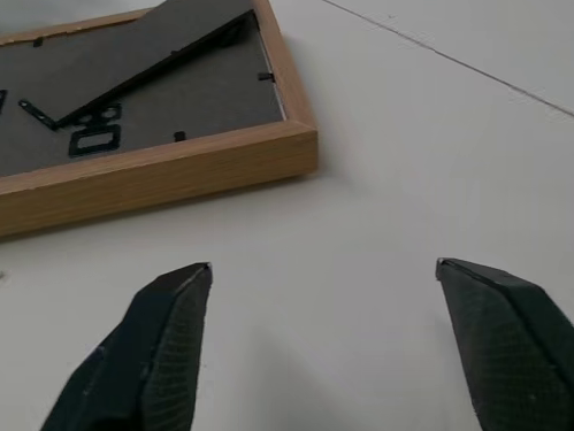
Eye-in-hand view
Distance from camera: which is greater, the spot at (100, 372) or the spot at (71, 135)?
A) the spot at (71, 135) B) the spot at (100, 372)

A

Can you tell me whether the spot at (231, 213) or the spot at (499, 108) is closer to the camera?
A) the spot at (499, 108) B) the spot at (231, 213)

B

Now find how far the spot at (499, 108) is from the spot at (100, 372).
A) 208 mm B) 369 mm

A

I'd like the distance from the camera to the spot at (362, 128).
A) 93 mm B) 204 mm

B

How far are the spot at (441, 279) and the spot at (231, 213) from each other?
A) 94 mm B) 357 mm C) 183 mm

A

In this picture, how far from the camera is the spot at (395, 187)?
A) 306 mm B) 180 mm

B

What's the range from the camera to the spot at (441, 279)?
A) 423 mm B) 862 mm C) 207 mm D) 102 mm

D

